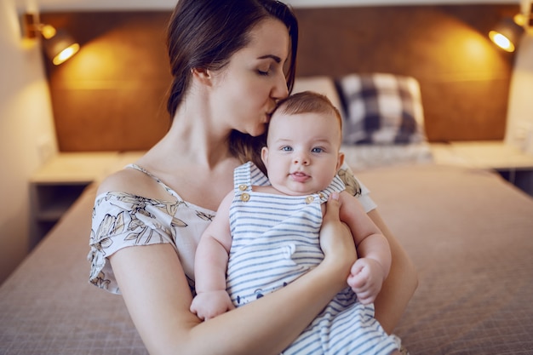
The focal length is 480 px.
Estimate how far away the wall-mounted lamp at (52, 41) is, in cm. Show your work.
Edge pixels: (21, 15), (70, 57)
True size ≈ 35.0 cm
Size in the image = √((70 - 21)² + (57 - 15)²) = 65 px
Distance = focal length · true size / size in the image = 480 · 35.0 / 65 = 258.5 cm
